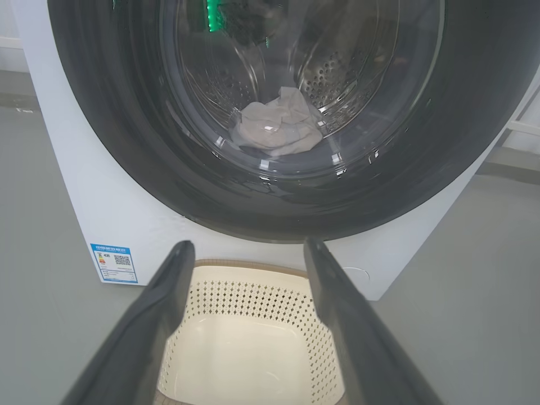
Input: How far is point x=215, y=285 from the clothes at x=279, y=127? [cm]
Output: about 28.0 cm
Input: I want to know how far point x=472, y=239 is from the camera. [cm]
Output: about 83.0 cm
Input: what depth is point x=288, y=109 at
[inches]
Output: about 15.1 in
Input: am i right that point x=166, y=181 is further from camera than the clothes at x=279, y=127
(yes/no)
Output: no
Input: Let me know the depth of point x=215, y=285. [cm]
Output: about 46.5 cm
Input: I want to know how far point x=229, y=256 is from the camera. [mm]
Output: about 456 mm
